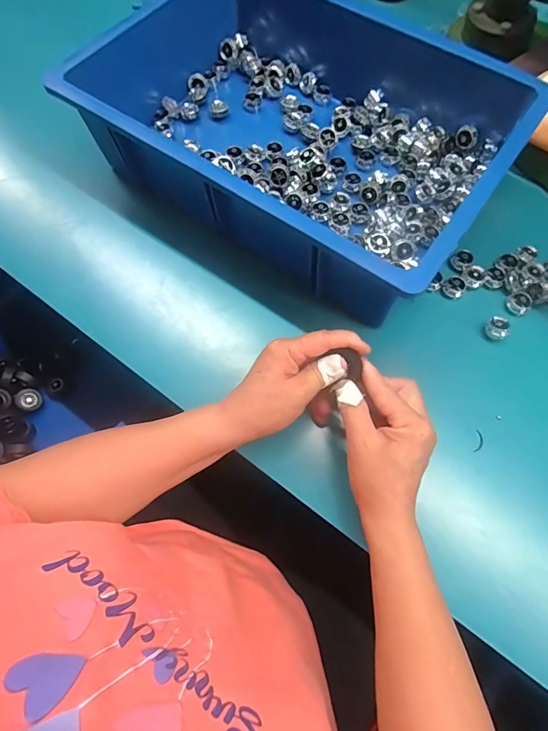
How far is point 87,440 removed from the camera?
35.2 centimetres

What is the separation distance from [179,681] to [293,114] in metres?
0.59

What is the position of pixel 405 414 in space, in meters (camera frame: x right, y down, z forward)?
(0.106, 0.039, 0.316)

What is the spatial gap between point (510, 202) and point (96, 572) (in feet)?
1.94

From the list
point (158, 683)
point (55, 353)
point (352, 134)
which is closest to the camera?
point (158, 683)

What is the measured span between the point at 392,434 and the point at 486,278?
0.816 ft

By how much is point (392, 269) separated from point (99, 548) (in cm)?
30.0

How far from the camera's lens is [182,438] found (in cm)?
33.6

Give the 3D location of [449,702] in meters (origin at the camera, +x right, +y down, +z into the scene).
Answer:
(0.110, 0.212, 0.245)

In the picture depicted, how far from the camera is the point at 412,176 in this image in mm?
489

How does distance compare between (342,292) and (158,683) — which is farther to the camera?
(342,292)

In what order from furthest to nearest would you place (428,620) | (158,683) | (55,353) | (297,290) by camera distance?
1. (55,353)
2. (297,290)
3. (428,620)
4. (158,683)

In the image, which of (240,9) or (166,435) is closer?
(166,435)

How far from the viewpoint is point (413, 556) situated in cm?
29.1

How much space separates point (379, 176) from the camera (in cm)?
47.7

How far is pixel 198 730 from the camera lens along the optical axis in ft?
0.63

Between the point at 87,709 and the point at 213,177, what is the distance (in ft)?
1.26

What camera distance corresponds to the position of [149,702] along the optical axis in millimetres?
195

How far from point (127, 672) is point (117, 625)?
0.083 ft

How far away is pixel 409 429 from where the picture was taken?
1.008 feet

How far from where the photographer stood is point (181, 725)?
7.52 inches

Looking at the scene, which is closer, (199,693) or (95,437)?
(199,693)

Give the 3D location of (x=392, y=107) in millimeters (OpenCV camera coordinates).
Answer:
(157, -338, 524)
